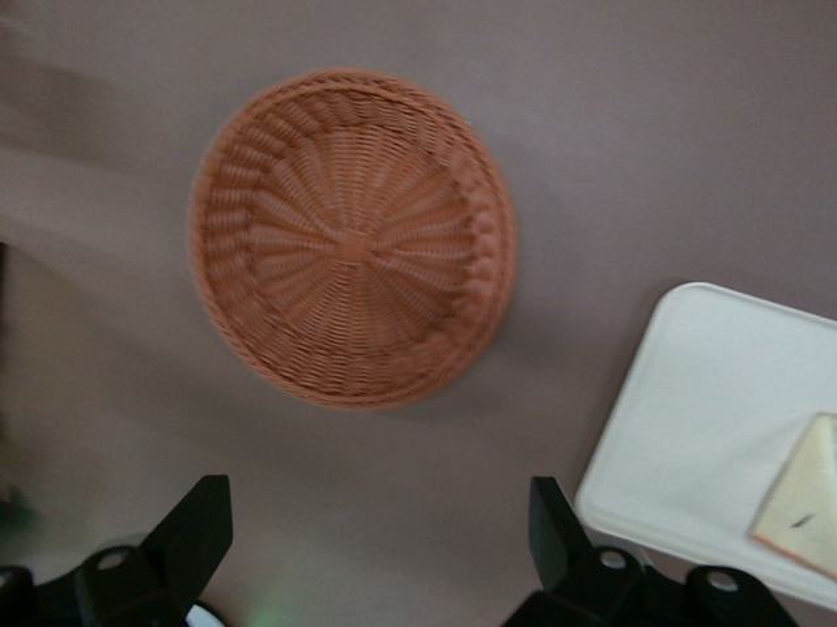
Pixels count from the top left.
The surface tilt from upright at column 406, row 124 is 26°.
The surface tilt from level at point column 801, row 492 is 4°.
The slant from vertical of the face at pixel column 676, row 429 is 89°.
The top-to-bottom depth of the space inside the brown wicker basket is 42 millimetres.
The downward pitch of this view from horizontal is 74°.
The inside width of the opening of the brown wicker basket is 274 millimetres.
